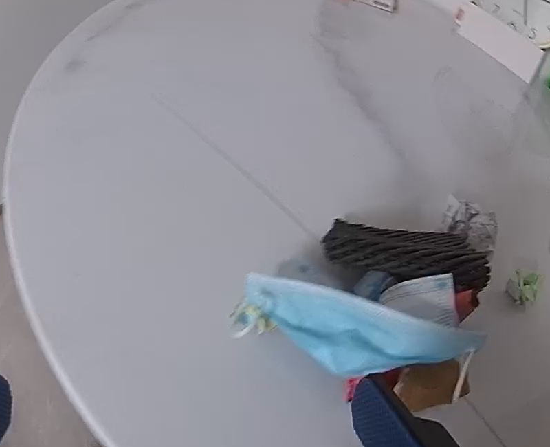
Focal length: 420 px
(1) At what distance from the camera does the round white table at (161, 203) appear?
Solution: 38.3 cm
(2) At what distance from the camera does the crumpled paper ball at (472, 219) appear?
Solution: 43.0 cm
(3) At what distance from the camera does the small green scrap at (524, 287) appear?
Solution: 39.6 cm
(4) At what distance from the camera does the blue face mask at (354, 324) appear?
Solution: 27.0 cm
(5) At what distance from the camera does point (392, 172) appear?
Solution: 46.5 cm
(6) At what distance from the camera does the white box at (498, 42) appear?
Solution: 75.5 cm
